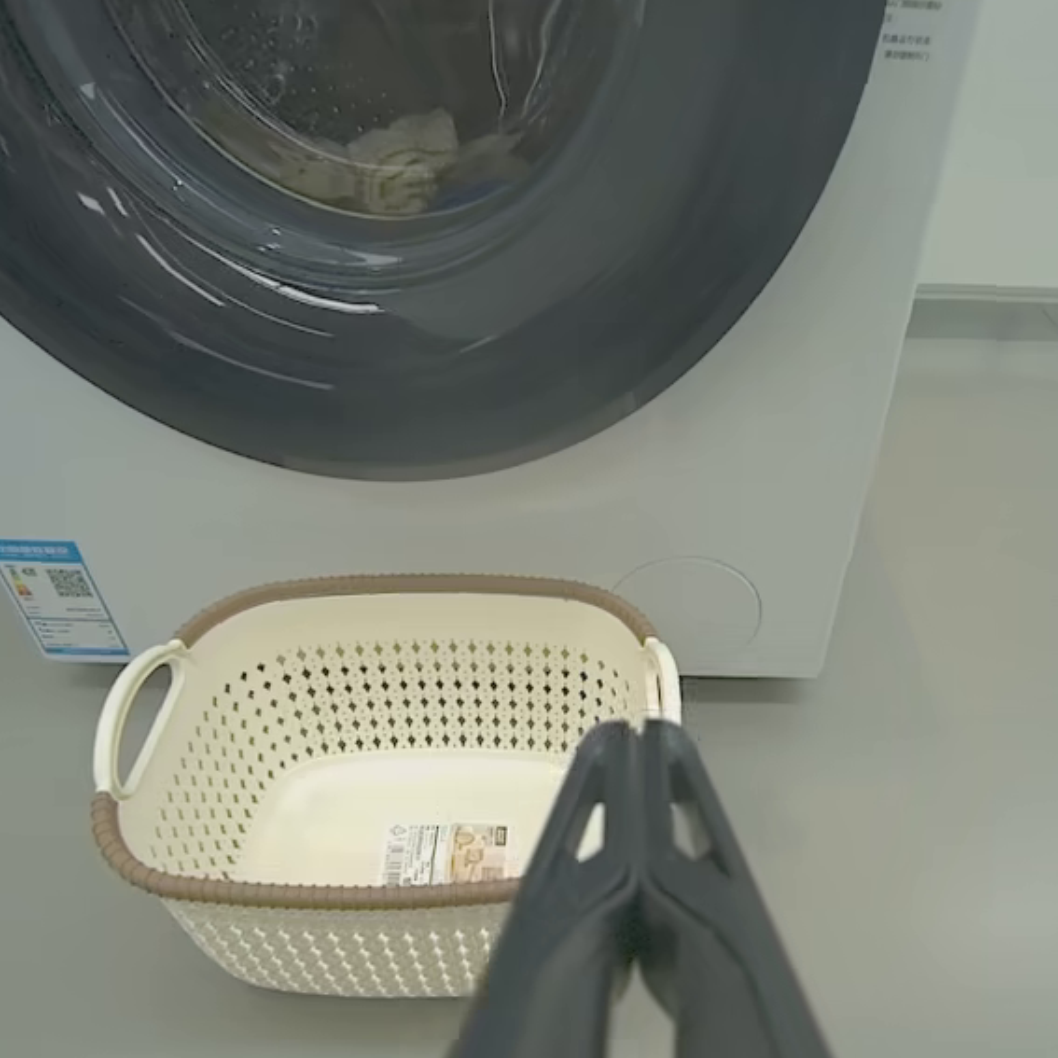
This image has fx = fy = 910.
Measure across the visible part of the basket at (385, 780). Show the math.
Real size ≈ 24.5 cm
Opposite edges: (385, 577), (385, 995)
Size in the image = 995 − 577 = 418 px
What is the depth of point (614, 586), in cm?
61.5
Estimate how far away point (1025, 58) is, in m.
0.97
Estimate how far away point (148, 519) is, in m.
0.58
